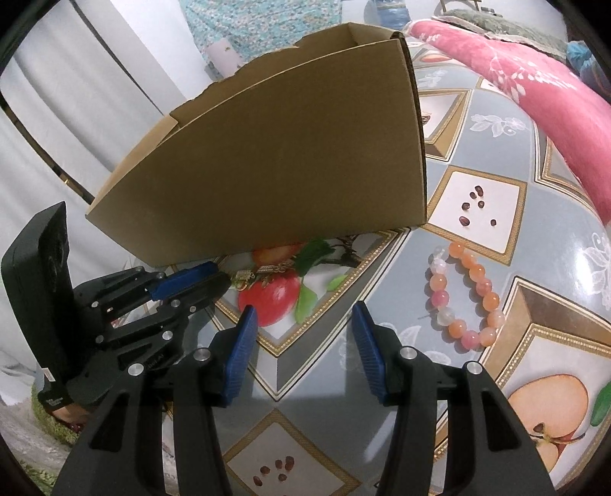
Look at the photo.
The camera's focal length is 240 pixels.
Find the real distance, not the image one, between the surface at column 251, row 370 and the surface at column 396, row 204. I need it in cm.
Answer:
13.6
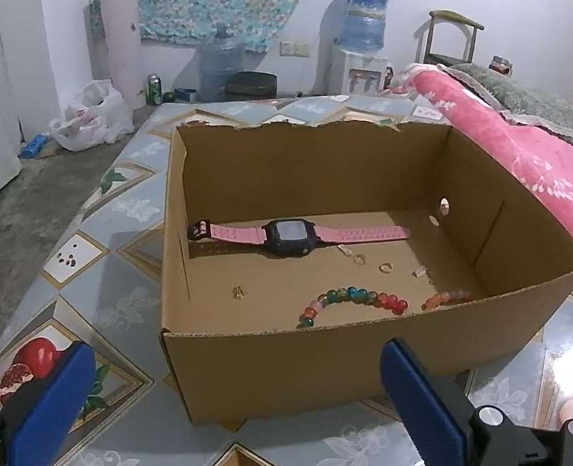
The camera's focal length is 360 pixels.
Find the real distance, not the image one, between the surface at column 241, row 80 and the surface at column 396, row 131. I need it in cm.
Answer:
155.2
